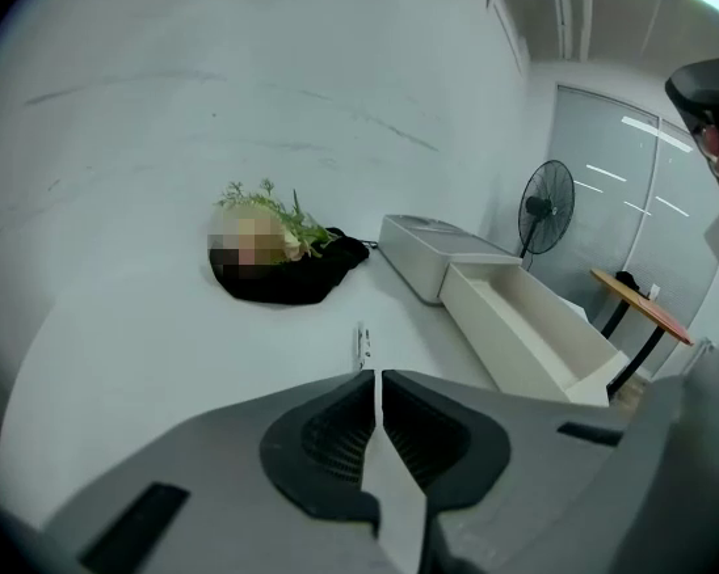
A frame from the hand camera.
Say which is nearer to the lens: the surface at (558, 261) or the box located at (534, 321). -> The box located at (534, 321)
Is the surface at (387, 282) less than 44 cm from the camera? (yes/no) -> Yes
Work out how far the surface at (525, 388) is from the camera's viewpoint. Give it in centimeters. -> About 12.9 cm
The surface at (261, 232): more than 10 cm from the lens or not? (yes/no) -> Yes
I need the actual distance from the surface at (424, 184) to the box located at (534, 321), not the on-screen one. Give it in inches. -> About 23.3 in
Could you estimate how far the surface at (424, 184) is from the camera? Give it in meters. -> About 0.643 m
